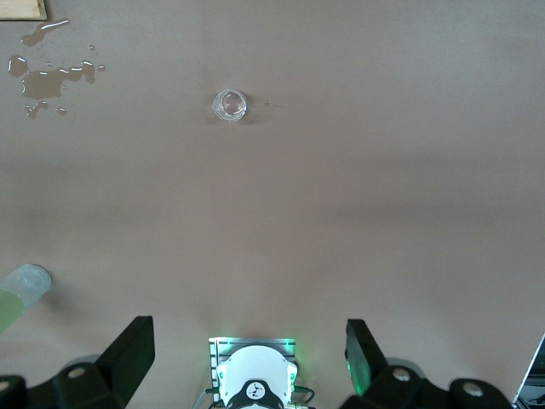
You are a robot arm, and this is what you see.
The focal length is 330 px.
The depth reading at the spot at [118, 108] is 56 centimeters.
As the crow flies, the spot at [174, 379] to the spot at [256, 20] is 80 centimeters.
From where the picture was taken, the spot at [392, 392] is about 10 centimeters away.
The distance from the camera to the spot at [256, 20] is 51 centimeters.
